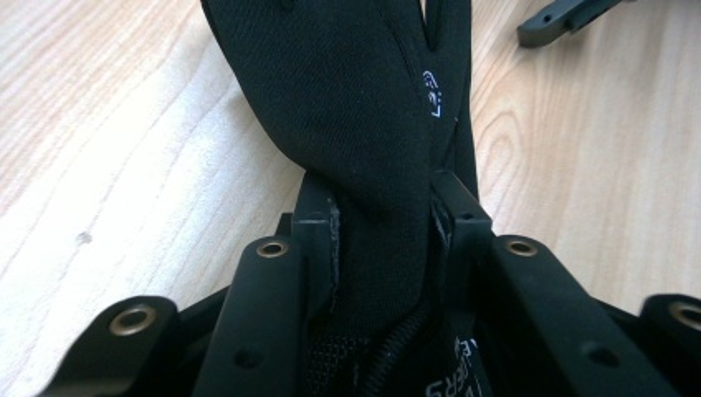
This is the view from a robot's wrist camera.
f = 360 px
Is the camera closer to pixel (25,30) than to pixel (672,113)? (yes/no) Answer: Yes.
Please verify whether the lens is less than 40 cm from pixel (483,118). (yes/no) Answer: Yes.
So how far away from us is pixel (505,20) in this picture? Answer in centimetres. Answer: Approx. 18.3 cm.
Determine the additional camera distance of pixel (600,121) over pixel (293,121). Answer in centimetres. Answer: Approx. 8.0 cm.
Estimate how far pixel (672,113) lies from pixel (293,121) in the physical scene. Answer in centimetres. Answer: Approx. 20.4 cm.
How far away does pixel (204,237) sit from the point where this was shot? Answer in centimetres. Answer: Approx. 12.2 cm.
